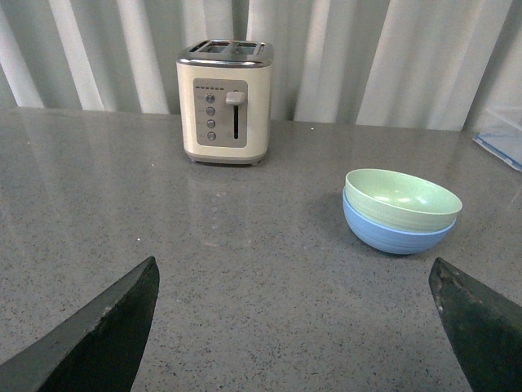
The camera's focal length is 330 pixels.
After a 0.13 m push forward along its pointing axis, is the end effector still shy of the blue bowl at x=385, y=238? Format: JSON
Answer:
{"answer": true}
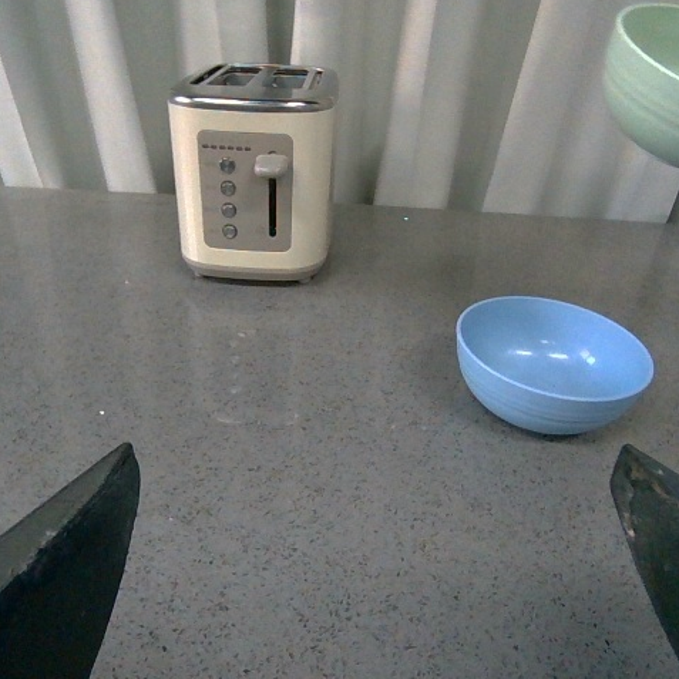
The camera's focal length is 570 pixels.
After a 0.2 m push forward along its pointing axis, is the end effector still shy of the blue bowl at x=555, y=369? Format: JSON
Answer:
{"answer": true}
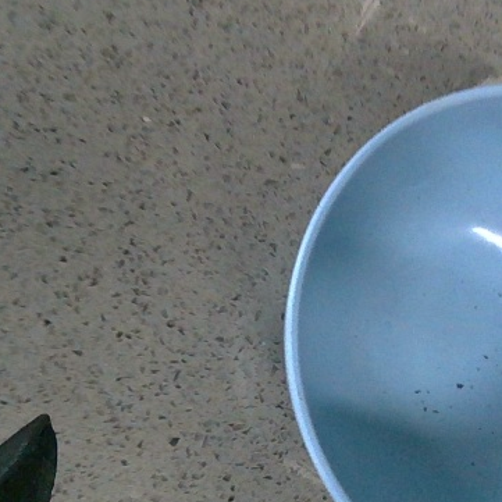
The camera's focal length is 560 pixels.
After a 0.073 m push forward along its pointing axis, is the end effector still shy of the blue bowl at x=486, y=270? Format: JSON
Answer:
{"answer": true}
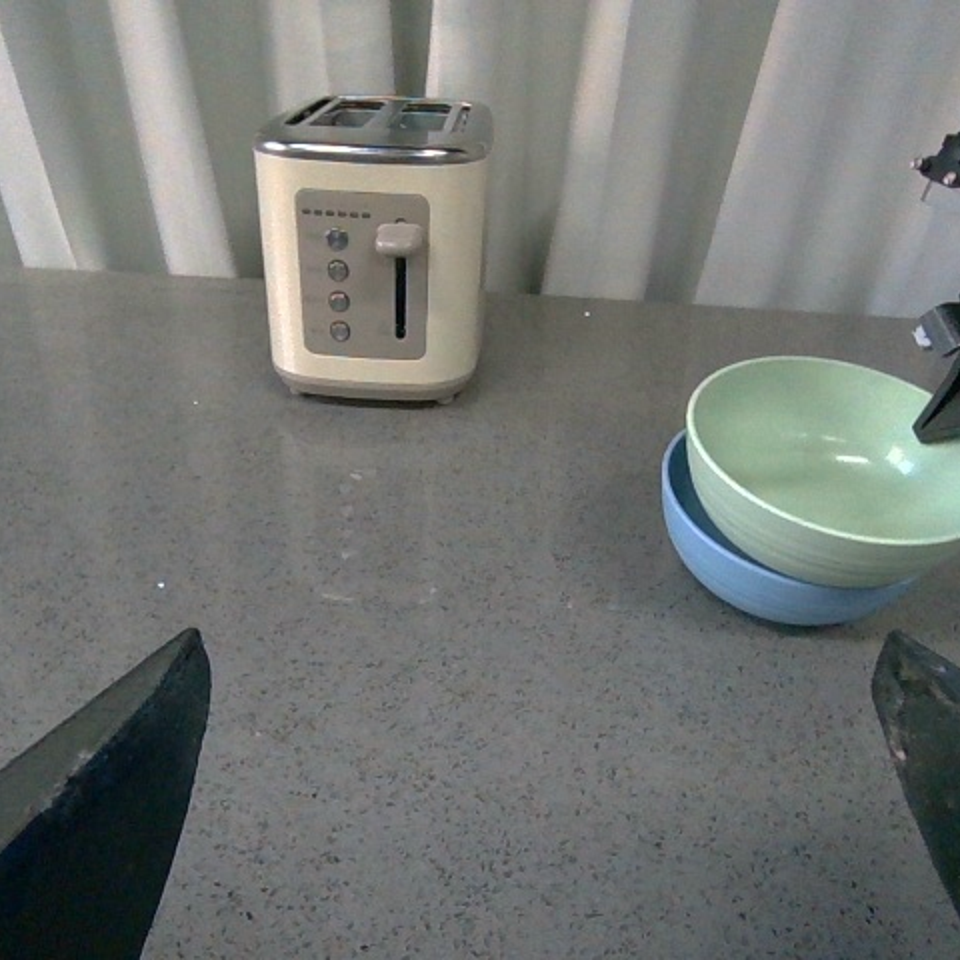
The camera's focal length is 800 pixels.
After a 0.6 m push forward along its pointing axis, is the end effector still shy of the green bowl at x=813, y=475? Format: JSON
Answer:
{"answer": false}
